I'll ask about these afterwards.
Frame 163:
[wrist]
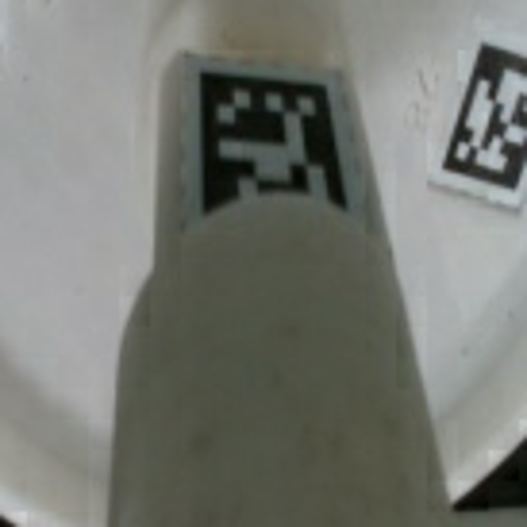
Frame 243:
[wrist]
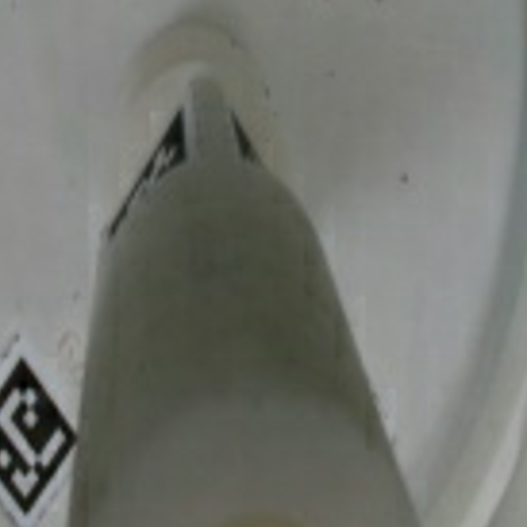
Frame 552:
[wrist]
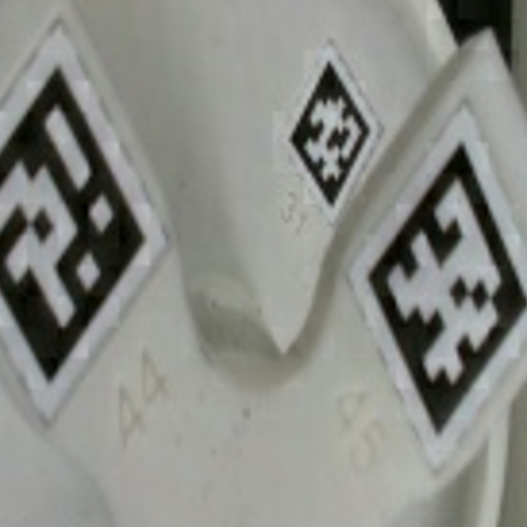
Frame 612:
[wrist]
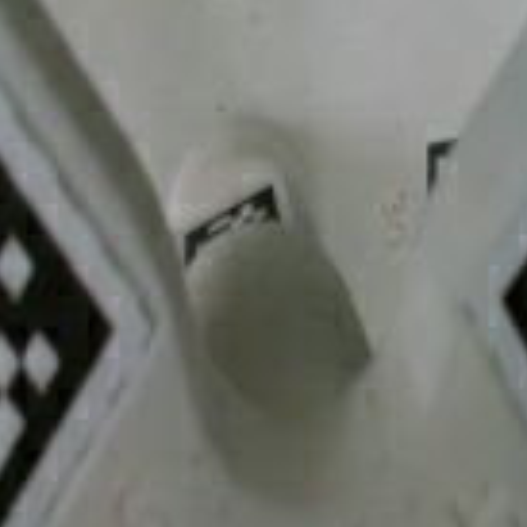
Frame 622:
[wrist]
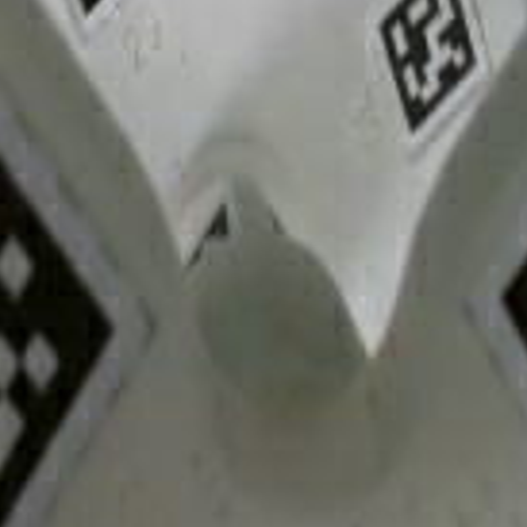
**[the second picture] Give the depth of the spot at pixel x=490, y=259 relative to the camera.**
about 6.8 inches

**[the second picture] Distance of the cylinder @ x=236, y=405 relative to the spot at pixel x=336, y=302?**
about 1.1 inches

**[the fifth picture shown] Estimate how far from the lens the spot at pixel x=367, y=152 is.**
about 6.6 inches

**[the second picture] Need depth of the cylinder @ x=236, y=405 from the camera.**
about 2.3 inches

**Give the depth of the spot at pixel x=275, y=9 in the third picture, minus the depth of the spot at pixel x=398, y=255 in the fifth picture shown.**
1.1 inches

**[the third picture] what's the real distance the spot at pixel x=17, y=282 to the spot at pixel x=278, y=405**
about 1.6 inches

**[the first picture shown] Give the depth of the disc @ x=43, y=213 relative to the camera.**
about 5.8 inches

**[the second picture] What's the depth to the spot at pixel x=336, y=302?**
about 3.3 inches

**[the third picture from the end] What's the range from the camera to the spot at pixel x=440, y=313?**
about 3.9 inches

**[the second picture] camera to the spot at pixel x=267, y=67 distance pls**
about 5.9 inches

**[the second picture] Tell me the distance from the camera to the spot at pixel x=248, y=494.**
about 2.4 inches

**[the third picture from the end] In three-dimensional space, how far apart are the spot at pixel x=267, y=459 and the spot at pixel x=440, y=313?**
about 1.2 inches

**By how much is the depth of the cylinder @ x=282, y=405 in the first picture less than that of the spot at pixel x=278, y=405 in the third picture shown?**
1.3 inches

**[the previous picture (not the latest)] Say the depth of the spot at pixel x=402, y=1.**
about 5.9 inches

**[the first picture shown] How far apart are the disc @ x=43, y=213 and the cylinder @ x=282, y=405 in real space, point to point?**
about 4.0 inches

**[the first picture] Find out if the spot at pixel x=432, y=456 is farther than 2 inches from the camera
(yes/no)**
yes

